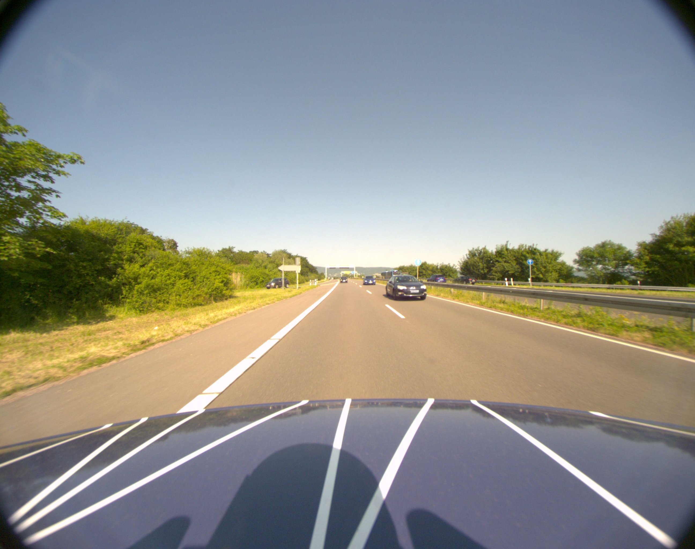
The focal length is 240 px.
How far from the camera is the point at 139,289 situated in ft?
40.4

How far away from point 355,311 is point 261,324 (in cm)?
424

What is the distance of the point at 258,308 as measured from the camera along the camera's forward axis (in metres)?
13.2

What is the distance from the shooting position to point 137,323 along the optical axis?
10224 millimetres

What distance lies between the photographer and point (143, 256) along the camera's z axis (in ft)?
47.1

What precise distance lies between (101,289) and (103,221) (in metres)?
5.92

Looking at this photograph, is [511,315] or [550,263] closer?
[511,315]

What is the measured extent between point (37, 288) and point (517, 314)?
20277 mm

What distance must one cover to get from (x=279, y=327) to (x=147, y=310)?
29.1 ft

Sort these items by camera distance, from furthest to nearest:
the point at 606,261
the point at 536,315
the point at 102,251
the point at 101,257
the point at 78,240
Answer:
1. the point at 606,261
2. the point at 102,251
3. the point at 101,257
4. the point at 78,240
5. the point at 536,315

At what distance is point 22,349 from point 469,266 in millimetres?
54486

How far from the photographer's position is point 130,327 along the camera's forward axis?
31.8 ft

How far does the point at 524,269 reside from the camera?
133 ft

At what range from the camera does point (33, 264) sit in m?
9.86

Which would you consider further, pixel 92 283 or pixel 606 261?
pixel 606 261

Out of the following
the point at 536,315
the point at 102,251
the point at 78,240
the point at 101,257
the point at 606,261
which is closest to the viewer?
the point at 536,315

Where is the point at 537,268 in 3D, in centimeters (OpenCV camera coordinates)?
(3065, -144, 3959)

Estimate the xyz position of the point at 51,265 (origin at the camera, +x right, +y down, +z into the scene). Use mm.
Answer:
(-13674, -535, 11211)

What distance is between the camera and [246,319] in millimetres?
9790

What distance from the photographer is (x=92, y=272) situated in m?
12.2

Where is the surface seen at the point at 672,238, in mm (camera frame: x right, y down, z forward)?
(34966, -4177, 26375)

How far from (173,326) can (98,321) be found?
15.2 feet

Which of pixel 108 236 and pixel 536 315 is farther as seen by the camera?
pixel 108 236
